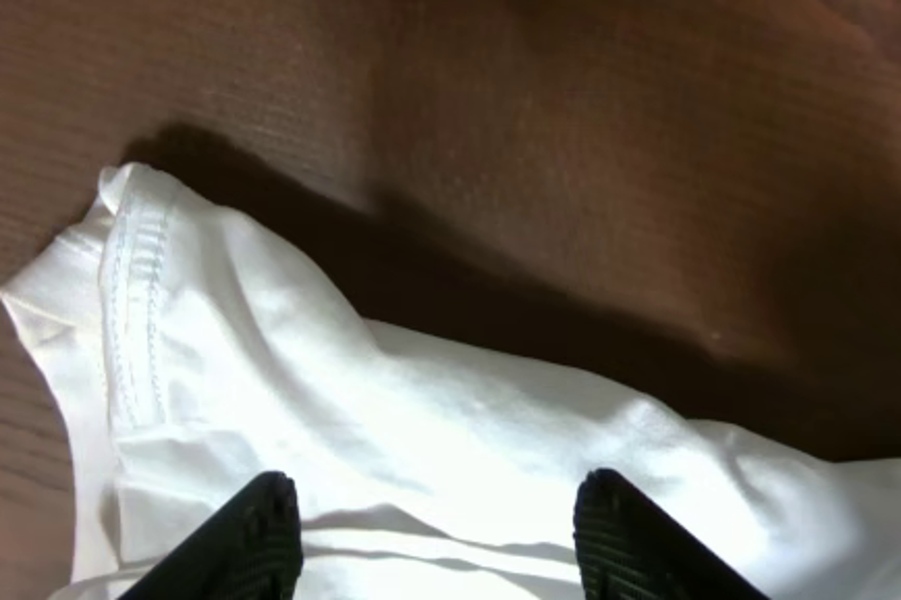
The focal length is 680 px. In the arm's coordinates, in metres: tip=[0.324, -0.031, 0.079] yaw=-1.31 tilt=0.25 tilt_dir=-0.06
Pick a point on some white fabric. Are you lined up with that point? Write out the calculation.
White fabric: pixel (223, 376)
Where the gripper would land: (412, 332)
Error right in the picture ≈ -0.047 m
Error up in the picture ≈ -0.010 m
Picture right, in the arm's axes = (cos(yaw), sin(yaw)) = (cos(-1.31), sin(-1.31)) = (0.258, -0.966)
Picture up, in the arm's axes = (-sin(yaw), cos(yaw)) = (0.966, 0.258)
Move = error right * picture right + error up * picture up = -0.047 * (0.258, -0.966) + (-0.010) * (0.966, 0.258) = (-0.022, 0.043) m
Target = tip + move = (0.324, -0.031) + (-0.022, 0.043) = (0.302, 0.012) m
Distance to move = sqrt((-0.022)^2 + 0.043^2) = 0.048 m
Lined up (within 0.02 m)? 0.048 >= 0.02, so no
